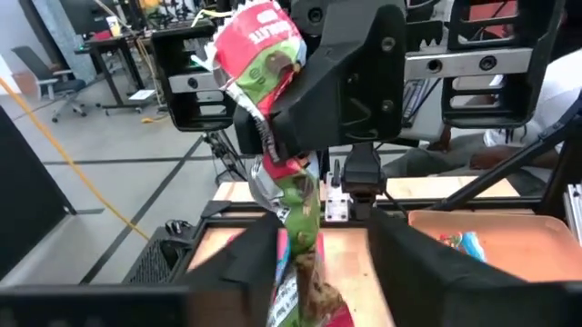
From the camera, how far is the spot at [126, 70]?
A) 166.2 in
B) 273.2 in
A) 166.2 in
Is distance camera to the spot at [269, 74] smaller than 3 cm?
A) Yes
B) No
B) No
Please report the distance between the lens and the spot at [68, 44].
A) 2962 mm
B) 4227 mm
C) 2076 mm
B) 4227 mm
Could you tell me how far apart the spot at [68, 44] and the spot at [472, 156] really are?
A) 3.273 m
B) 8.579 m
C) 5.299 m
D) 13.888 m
C) 5.299 m
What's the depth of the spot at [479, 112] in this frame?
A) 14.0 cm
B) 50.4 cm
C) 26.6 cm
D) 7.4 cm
A) 14.0 cm
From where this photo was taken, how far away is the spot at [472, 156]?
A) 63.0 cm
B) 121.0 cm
B) 121.0 cm
